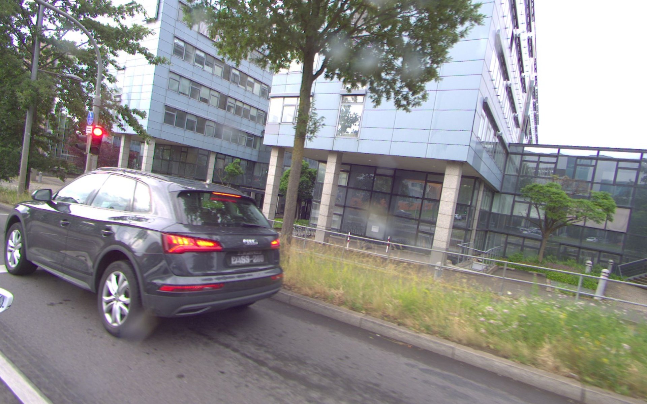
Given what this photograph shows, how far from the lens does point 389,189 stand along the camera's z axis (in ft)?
95.8

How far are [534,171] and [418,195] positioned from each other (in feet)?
54.9

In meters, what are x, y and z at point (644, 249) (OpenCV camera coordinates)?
(22.94, 2.64, 23.85)

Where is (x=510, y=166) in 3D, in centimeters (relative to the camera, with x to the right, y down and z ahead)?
(1892, -435, 3393)

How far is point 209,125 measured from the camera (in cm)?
3837

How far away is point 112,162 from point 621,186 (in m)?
62.3

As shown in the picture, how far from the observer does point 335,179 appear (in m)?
21.3

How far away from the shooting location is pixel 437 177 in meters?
26.1

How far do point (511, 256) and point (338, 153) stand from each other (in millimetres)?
15477

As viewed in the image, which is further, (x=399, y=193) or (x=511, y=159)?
(x=511, y=159)

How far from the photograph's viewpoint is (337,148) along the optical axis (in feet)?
67.2

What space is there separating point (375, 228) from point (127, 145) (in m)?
28.9

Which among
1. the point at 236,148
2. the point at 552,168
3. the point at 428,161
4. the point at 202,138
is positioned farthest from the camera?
the point at 236,148

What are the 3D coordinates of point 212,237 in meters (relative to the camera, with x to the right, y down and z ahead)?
(-1.11, 0.25, 3.26)

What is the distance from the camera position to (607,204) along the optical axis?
60.0 feet

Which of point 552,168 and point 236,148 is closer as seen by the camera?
point 552,168

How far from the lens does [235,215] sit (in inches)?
186

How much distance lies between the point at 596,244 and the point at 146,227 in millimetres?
31585

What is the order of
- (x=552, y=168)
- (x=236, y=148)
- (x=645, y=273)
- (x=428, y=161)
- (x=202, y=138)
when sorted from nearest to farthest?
(x=428, y=161)
(x=645, y=273)
(x=552, y=168)
(x=202, y=138)
(x=236, y=148)

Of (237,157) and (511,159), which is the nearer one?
(511,159)

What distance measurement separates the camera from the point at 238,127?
4194 centimetres

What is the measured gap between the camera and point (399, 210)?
24715 mm

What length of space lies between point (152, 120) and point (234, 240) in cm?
3490
